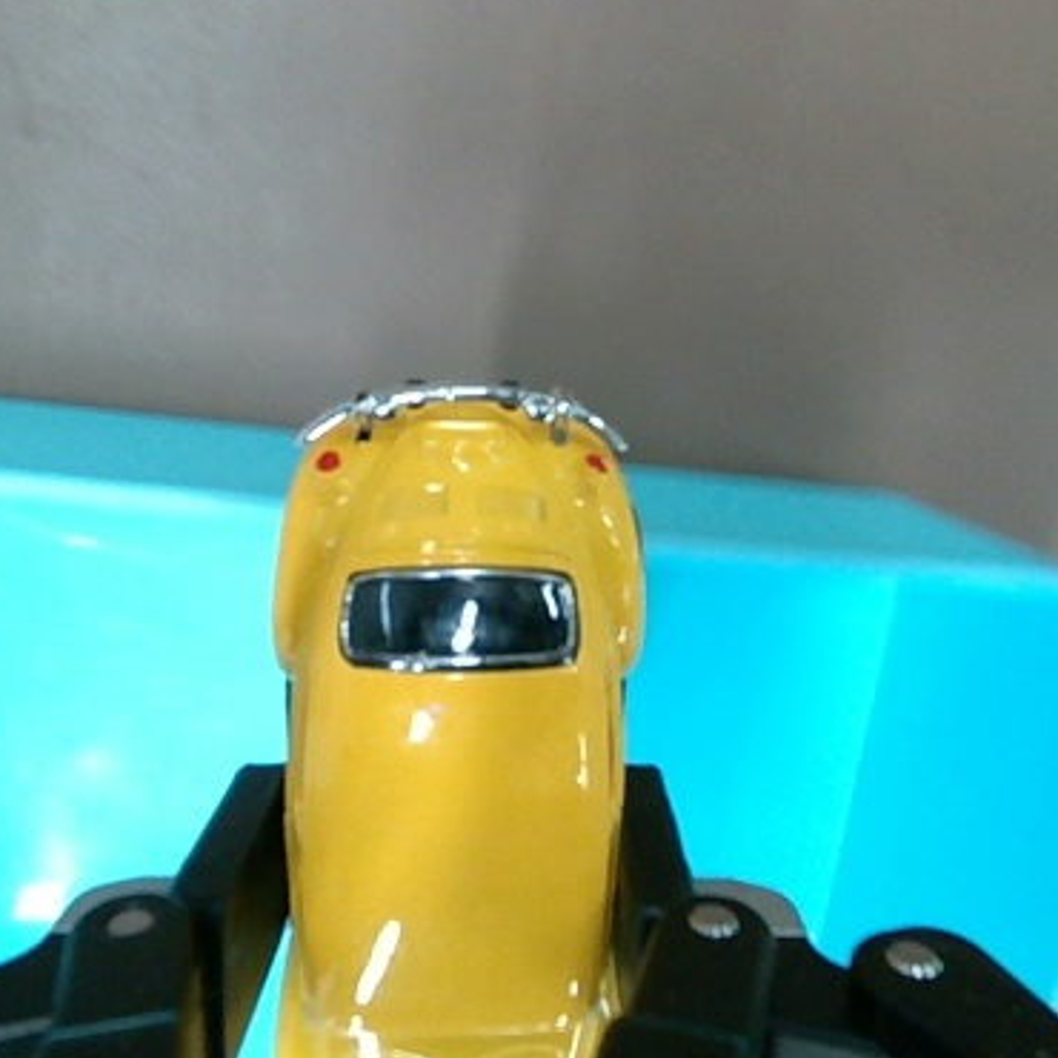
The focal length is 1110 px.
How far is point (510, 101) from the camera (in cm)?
30.0
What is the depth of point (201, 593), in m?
0.314
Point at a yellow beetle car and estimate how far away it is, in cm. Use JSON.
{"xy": [461, 550], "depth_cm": 12.1}
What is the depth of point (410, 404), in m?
0.139
